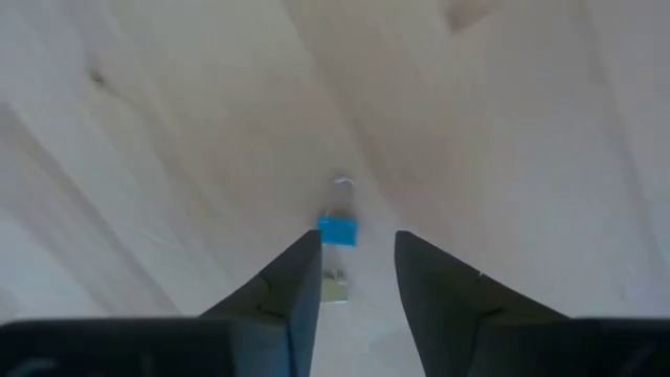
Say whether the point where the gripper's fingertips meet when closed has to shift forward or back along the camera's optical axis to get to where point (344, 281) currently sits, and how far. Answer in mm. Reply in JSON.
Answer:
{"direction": "forward", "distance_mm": 24}

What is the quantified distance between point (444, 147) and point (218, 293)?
0.337 ft

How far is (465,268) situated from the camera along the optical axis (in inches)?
3.02

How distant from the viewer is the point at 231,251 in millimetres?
128

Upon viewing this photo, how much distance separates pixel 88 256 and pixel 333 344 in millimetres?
100

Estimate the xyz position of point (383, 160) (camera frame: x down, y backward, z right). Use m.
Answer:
(-0.010, -0.124, 0.018)

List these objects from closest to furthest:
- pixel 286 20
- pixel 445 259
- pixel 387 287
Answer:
pixel 445 259, pixel 286 20, pixel 387 287

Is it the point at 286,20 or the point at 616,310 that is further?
the point at 616,310

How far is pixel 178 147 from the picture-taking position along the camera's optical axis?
0.118 metres

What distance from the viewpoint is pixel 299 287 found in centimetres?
6.7

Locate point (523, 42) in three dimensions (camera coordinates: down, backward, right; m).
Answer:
(-0.051, -0.118, 0.067)

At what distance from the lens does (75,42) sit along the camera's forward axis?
0.358 ft

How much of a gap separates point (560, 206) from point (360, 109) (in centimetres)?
8.8

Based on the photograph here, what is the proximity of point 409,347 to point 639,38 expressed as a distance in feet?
0.476

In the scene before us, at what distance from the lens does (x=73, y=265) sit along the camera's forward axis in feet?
0.411

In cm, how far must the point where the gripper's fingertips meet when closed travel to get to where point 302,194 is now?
3.2

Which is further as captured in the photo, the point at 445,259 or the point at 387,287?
the point at 387,287

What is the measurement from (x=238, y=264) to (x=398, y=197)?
0.066 metres

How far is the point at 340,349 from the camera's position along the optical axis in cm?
14.0

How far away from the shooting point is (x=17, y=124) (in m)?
0.113

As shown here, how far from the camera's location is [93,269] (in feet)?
0.414

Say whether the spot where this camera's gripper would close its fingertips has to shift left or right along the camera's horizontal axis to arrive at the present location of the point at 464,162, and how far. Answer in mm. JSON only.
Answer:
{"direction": "right", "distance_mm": 38}

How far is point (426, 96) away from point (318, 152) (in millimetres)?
43

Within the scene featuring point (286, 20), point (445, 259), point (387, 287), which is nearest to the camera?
point (445, 259)

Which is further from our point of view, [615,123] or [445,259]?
[615,123]

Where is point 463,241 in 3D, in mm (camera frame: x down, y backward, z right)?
(21, -133, 51)

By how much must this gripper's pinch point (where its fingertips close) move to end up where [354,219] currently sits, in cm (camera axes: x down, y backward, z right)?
(-0.6, -1.9, -0.3)
